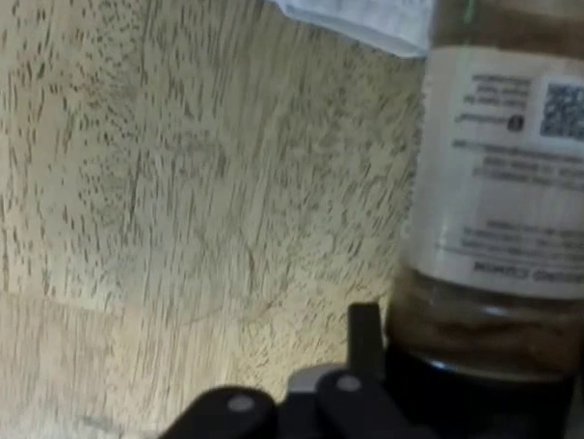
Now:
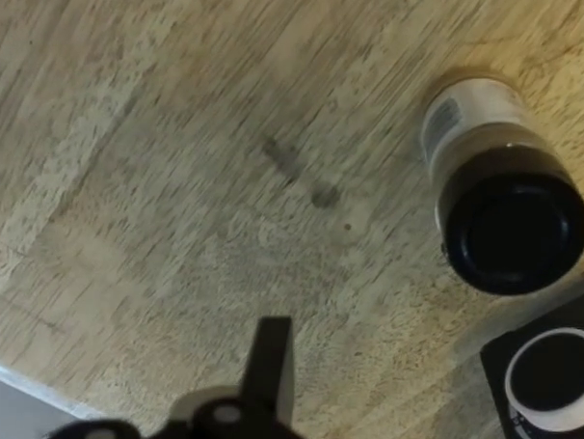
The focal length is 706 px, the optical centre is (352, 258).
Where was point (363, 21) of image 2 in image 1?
[92, 335]
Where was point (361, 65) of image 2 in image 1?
[113, 359]
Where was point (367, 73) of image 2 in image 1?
[122, 362]
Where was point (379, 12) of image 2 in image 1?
[99, 326]
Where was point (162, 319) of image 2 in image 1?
out of view
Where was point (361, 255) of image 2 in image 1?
out of view
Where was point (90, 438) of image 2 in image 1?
on the gripper
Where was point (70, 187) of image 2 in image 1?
out of view
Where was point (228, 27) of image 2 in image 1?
out of view
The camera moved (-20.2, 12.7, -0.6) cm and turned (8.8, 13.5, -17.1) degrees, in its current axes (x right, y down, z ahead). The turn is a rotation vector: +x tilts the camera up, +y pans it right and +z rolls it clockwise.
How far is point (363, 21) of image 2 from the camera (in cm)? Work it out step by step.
Same point in image 1: (92, 335)
Lens distortion: small
Without the rotation = (92, 335) rotated by (-8.8, -13.5, 17.1) degrees = (-157, 343)
Disparity in x = -157 - 363 = -520 px
Pixels from centre = -157 - 352 = -509 px
Depth = (focal length · move right - pixels from centre · move ahead) / disparity = (706 · (-20.2) - (-509) · (-0.6)) / (-520) = (-14261.2 - 305.4) / (-520) = -14566.6 / (-520) = 28.0 cm
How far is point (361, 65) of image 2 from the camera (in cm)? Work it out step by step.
Same point in image 1: (113, 359)
Lens distortion: small
Without the rotation = (113, 359) rotated by (-8.8, -13.5, 17.1) degrees = (-142, 377)
Disparity in x = -142 - 361 = -503 px
Pixels from centre = -142 - 352 = -494 px
Depth = (focal length · move right - pixels from centre · move ahead) / disparity = (706 · (-20.2) - (-494) · (-0.6)) / (-503) = (-14261.2 - 296.4) / (-503) = -14557.6 / (-503) = 28.9 cm
